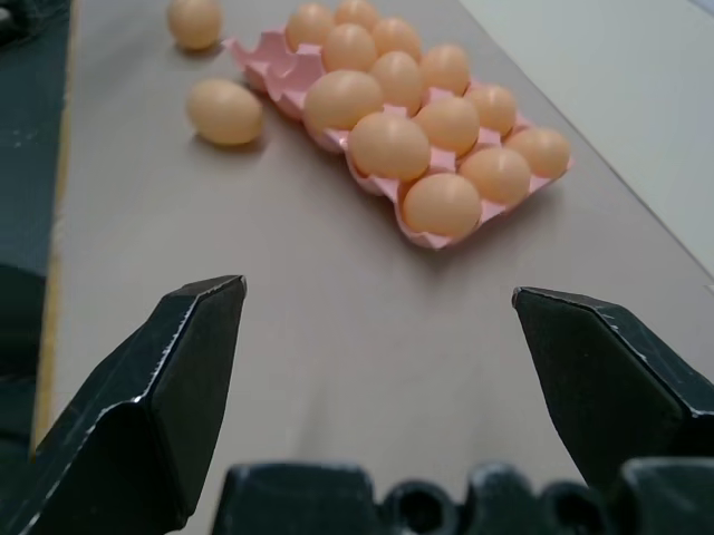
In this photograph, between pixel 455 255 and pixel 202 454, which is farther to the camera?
pixel 455 255

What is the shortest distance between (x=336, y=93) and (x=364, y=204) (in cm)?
6.8

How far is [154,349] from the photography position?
0.063 meters

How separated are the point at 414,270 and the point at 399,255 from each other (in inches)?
0.49

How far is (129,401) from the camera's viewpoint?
0.055m

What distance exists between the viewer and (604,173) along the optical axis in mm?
323

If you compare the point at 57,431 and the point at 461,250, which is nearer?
the point at 57,431

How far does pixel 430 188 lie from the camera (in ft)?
0.769

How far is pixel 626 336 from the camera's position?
0.068 metres

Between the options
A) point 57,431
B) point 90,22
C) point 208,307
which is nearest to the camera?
point 57,431

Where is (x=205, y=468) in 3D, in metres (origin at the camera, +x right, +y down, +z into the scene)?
(-0.024, 0.034, 0.073)

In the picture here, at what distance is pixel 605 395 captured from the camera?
0.232ft

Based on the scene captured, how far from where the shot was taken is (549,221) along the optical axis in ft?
0.934

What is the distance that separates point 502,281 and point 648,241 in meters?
0.117

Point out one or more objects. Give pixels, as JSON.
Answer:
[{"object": "carton", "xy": [264, 58]}]

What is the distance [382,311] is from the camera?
226 millimetres

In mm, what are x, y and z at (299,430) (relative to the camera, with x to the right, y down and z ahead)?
(-22, 70, 185)

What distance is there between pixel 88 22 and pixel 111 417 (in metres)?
0.423
